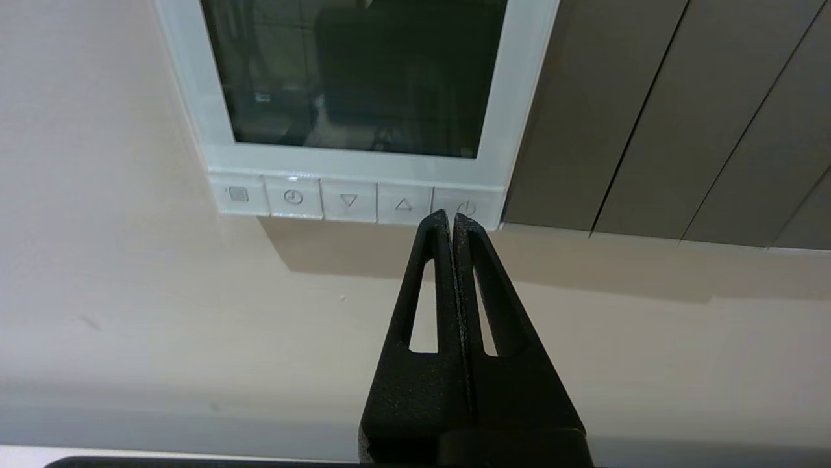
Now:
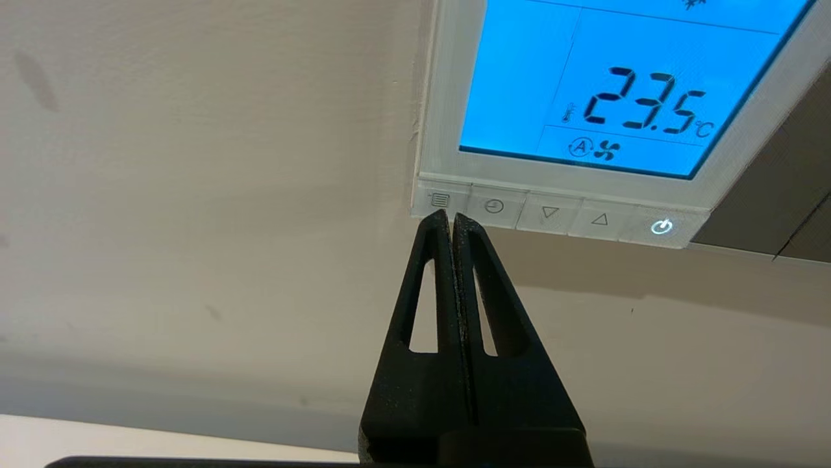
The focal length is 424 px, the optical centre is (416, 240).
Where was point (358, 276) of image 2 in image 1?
[217, 277]
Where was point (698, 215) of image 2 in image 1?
[496, 195]
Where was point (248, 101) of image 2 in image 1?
[42, 105]
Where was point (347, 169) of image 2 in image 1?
[165, 170]
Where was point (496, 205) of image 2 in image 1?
[295, 195]
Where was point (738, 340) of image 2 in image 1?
[613, 320]
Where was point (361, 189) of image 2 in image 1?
[186, 189]
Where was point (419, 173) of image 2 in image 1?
[207, 168]
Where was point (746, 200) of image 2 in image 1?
[542, 177]
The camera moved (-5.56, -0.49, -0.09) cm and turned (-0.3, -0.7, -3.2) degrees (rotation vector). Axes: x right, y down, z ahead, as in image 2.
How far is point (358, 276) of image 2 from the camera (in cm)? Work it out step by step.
In image 1: (217, 277)
Lens distortion: small
With the camera's turn undone = (217, 277) rotated by (0.3, 0.7, 3.2) degrees = (222, 264)
Parallax in x = 222 - 358 = -136 px
Pixels from centre = 222 - 416 = -194 px
Depth = (focal length * move right - pixels from centre * move ahead) / parallax = (424 * (-5.56) - (-194) * (-0.09)) / (-136) = (-2357.44 - 17.46) / (-136) = -2374.9 / (-136) = 17.5 cm
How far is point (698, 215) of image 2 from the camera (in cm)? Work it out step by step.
In image 1: (496, 195)
Lens distortion: small
With the camera's turn undone = (496, 195) rotated by (0.3, 0.7, 3.2) degrees = (504, 197)
Parallax in x = 504 - 698 = -194 px
Pixels from centre = 504 - 416 = 88 px
Depth = (focal length * move right - pixels from centre * move ahead) / parallax = (424 * (-5.56) - 88 * (-0.09)) / (-194) = (-2357.44 - (-7.92)) / (-194) = -2349.52 / (-194) = 12.1 cm
